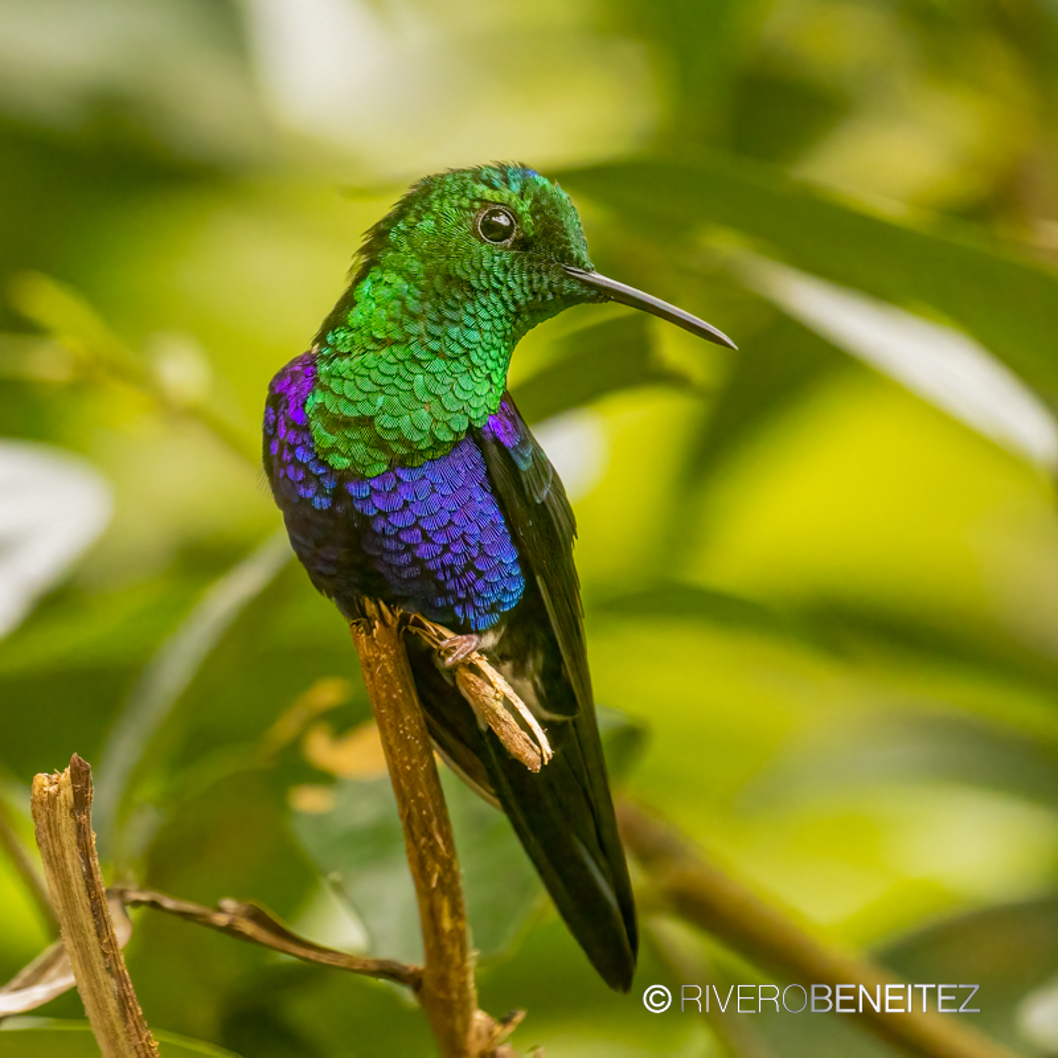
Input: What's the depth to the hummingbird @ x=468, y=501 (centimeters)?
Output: 18
